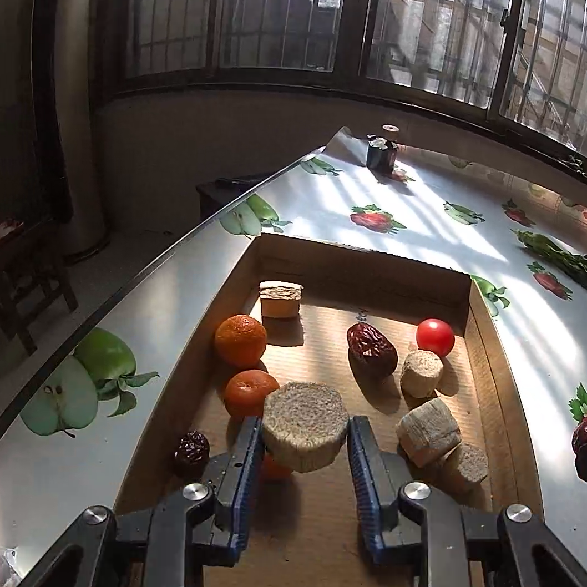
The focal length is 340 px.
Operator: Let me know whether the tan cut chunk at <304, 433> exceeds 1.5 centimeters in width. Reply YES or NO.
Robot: YES.
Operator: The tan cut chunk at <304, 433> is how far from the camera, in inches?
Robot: The tan cut chunk at <304, 433> sits about 4.3 inches away.
